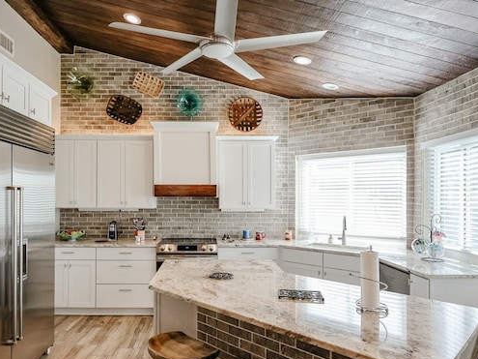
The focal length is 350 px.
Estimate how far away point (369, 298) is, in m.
1.678
